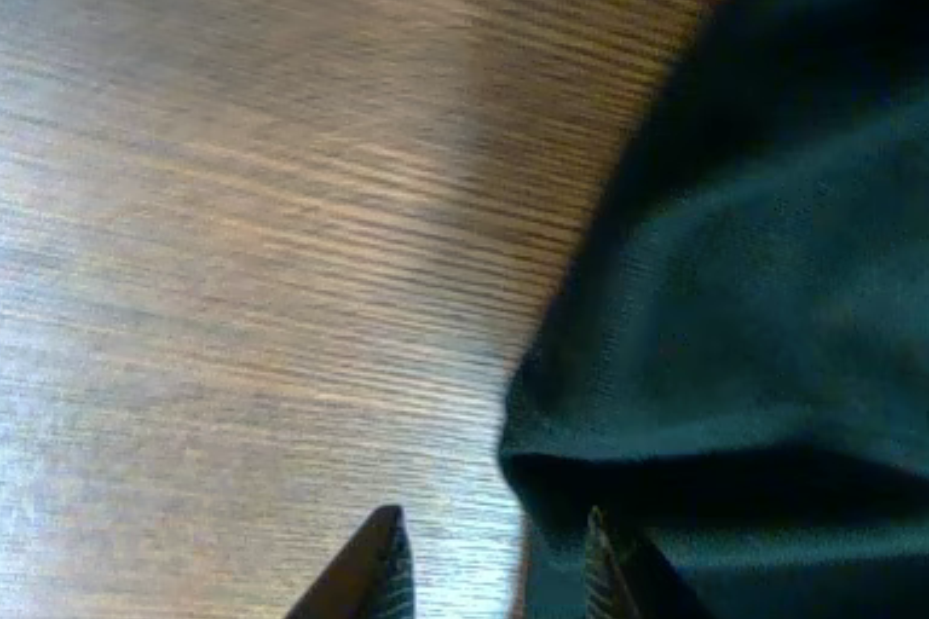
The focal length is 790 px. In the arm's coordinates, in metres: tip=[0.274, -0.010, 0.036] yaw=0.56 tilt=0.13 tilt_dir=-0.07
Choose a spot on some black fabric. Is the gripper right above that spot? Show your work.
Black fabric: at (898, 375)
Spot straight below the gripper: (472, 320)
Gap right in the image ~ 0.080 m
Gap up in the image ~ -0.015 m
Image right, in the arm's axes = (cos(yaw), sin(yaw)) = (cos(0.56), sin(0.56)) = (0.847, 0.531)
Image up, in the arm's axes = (-sin(yaw), cos(yaw)) = (-0.531, 0.847)
Move = gap right * image right + gap up * image up = 0.080 * (0.847, 0.531) + (-0.015) * (-0.531, 0.847) = (0.076, 0.030) m
Goal = tip + move = (0.274, -0.010) + (0.076, 0.030) = (0.350, 0.020) m
Length of the move = sqrt(0.076**2 + 0.030**2) = 0.082 m
Lined up (within 0.02 m)? 0.082 >= 0.02, so no
